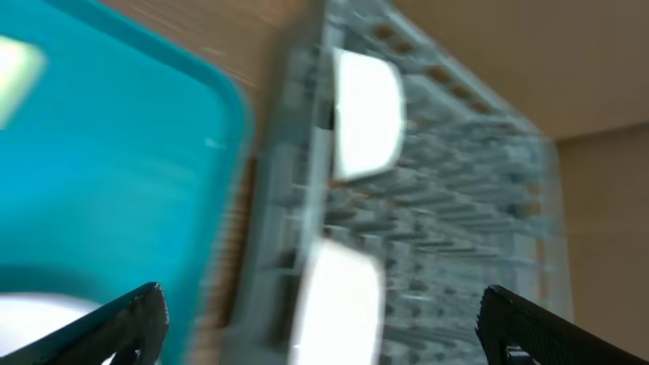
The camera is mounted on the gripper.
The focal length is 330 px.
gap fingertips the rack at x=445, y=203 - 40 centimeters
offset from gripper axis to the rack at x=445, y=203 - right: 17 centimeters and down: 15 centimeters
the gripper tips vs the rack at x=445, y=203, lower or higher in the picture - lower
